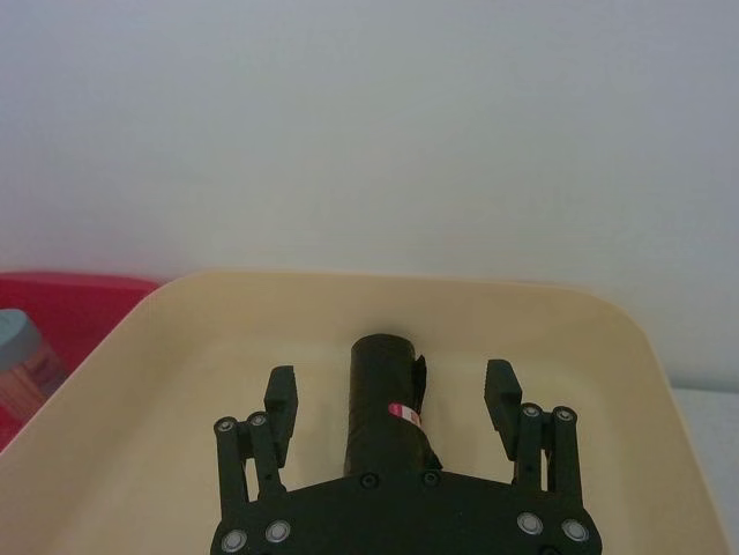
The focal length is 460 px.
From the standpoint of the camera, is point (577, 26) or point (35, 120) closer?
point (577, 26)

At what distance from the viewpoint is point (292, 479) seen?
11.75 inches

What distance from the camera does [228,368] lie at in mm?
374

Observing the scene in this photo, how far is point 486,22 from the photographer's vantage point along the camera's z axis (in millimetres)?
224

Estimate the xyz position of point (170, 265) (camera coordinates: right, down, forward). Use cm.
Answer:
(-18.6, -1.2, 41.8)

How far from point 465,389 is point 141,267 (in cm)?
31.8

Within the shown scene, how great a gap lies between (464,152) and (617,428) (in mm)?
199

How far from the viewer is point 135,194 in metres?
0.371

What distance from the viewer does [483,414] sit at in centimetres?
31.9

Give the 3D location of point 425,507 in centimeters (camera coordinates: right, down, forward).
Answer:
(1.3, 5.3, 10.5)

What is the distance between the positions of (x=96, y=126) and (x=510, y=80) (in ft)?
0.965

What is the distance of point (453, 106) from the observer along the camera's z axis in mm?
257

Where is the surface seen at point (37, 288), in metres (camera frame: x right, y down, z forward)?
(-0.302, 0.009, 0.406)

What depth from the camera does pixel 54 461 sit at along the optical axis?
0.267 m

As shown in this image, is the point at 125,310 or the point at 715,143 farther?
the point at 125,310

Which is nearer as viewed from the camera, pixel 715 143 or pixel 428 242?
pixel 715 143

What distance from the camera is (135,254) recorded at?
1.379 ft

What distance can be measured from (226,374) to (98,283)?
0.149 m

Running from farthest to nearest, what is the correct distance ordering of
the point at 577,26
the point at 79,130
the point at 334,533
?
the point at 79,130, the point at 577,26, the point at 334,533

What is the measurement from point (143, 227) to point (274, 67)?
0.204 meters

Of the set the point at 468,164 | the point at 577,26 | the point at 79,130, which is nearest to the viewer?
the point at 577,26

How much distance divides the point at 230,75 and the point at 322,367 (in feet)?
0.721

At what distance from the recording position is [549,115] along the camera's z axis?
9.68 inches
